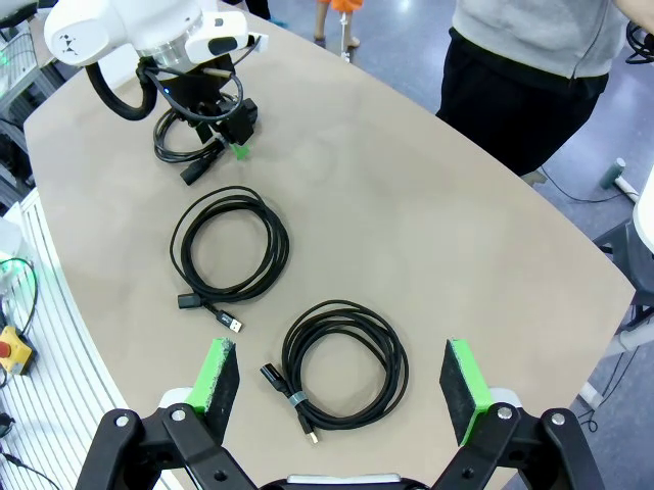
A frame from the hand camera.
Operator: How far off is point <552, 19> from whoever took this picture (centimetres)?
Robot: I'd say 41.5cm.
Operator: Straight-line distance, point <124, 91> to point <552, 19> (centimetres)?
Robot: I get 81.5cm.
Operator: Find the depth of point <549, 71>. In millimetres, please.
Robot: Somewhere near 519mm.
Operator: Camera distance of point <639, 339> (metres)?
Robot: Estimated at 0.671m.
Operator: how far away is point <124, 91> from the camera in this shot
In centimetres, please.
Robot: It's about 64.5cm away.
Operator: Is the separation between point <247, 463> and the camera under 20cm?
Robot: Nope
